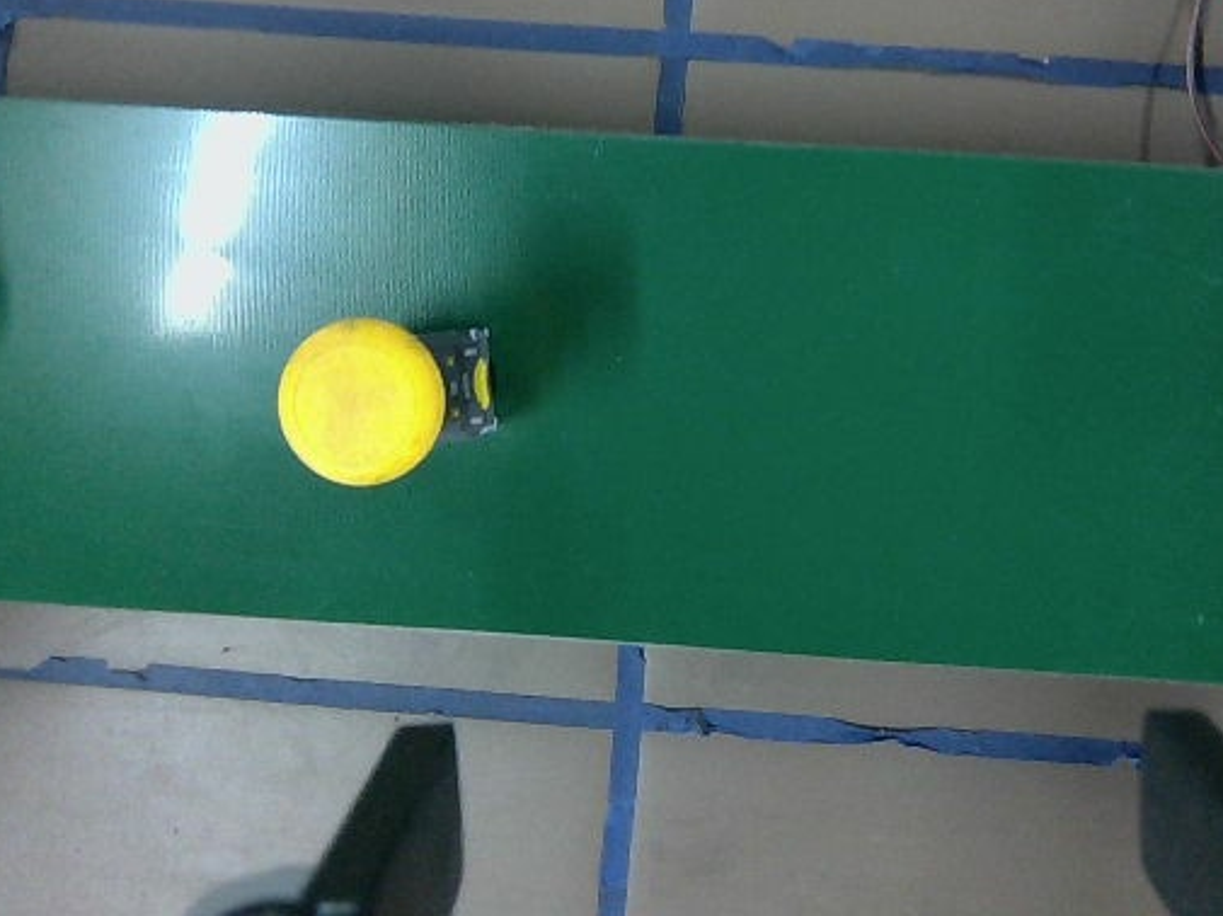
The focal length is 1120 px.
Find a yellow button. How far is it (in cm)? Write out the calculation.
Pixel: (362, 393)
Edges: (362, 318), (362, 485)
Size in the image = 485 - 318 = 167 px
True size ≈ 4.3 cm
Depth = focal length * true size / size in the image = 1120 * 4.3 / 167 = 28.8 cm
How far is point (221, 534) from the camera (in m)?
0.330
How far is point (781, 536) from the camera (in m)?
0.327
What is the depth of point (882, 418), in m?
0.327
